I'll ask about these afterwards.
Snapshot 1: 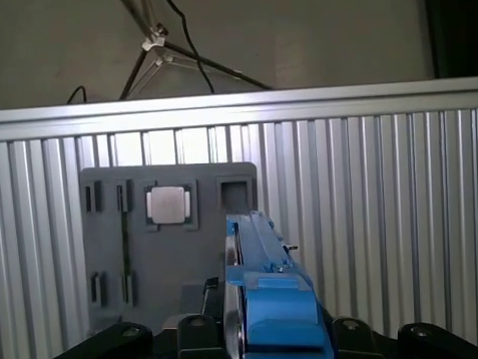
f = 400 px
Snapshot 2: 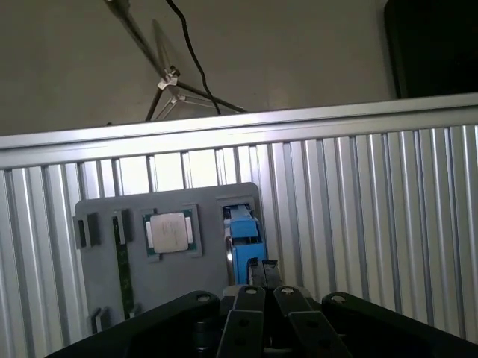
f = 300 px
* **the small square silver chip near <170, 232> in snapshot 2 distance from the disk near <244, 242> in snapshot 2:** 15.0 centimetres
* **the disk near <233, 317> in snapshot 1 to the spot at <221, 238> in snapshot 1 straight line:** 35.0 centimetres
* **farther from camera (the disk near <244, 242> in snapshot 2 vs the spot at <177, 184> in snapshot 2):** the spot at <177, 184> in snapshot 2
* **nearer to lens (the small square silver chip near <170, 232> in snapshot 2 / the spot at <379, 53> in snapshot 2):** the small square silver chip near <170, 232> in snapshot 2
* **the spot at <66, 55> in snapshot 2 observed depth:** 114.7 centimetres
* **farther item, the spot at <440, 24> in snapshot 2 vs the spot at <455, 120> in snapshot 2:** the spot at <440, 24> in snapshot 2
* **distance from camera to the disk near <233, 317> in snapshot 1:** 11.8 centimetres
